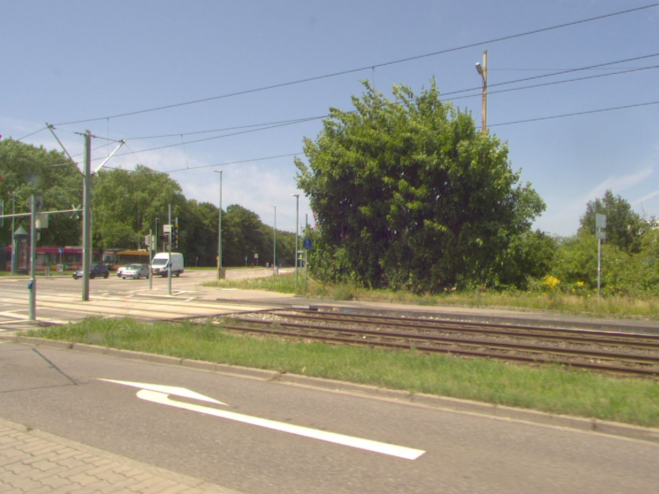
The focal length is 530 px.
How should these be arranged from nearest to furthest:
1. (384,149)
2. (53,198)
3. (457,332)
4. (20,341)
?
1. (20,341)
2. (457,332)
3. (384,149)
4. (53,198)

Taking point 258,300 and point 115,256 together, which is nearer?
point 258,300

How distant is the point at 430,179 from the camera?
76.0ft

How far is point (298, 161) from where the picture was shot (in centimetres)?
2934

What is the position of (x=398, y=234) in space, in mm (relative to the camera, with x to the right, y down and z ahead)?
(3479, -593, 26020)

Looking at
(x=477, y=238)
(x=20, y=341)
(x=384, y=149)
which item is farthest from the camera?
(x=384, y=149)

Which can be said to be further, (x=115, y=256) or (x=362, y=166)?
(x=115, y=256)

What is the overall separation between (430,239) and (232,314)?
11.4m

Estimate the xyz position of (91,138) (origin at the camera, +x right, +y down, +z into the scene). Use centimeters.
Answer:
(-1052, -462, 2408)

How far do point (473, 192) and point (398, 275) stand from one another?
5.51m

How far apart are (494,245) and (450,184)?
3.41m

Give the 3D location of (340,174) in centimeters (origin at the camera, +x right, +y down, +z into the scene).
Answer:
(57, -340, 2570)

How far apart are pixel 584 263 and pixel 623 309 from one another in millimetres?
3349

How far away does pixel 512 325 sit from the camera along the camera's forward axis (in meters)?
14.5

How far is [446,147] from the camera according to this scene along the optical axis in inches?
906

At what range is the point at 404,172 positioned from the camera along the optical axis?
986 inches

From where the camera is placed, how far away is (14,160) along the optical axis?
78.0 metres

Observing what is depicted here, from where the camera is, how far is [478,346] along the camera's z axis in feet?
37.7

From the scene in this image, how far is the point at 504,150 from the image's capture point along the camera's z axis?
2340 centimetres

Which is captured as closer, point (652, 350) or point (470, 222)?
point (652, 350)

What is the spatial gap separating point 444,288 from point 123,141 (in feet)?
54.7

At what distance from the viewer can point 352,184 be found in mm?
26104

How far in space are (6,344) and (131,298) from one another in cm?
1491
